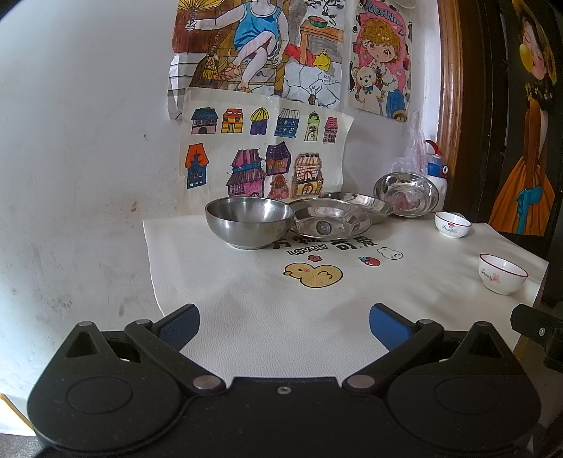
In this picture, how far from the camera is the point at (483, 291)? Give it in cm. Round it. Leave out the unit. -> 29
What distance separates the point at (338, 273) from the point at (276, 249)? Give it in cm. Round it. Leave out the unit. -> 9
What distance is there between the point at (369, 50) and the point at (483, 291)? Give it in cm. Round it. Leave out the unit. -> 60
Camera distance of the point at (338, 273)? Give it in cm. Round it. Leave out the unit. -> 32
